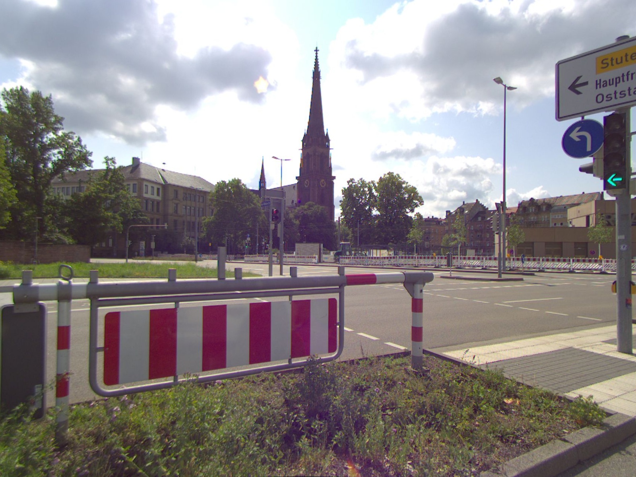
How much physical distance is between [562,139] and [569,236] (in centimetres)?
4750

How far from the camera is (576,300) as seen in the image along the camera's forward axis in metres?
11.5

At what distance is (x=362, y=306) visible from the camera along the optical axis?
9.28m

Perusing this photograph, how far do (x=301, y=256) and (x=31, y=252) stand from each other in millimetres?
30150

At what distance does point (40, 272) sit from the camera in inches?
570

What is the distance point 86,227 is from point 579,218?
6316 cm

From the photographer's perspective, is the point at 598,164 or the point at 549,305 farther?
the point at 549,305

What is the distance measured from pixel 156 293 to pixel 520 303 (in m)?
9.85

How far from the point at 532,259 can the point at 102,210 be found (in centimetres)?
5288

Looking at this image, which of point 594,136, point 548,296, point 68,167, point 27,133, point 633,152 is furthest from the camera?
point 68,167

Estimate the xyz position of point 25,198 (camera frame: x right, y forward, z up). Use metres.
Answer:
(-39.21, 51.48, 5.20)

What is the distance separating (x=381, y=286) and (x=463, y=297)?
3.50 m

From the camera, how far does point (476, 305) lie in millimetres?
9995

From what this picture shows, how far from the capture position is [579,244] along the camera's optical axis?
46.8 metres

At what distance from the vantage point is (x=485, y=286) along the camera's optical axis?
14.7 meters

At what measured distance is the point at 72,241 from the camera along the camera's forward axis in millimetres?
46050

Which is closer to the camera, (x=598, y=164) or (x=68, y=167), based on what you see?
(x=598, y=164)

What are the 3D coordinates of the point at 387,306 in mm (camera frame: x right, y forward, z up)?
(1633, 9228, -1542)

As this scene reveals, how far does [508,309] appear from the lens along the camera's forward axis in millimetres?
9588

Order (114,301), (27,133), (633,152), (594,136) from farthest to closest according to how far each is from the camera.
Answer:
(27,133), (114,301), (594,136), (633,152)

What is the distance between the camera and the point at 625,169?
5951mm

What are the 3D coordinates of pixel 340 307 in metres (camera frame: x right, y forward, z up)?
(0.50, 9.00, -1.52)

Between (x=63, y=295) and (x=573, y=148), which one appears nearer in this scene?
(x=573, y=148)
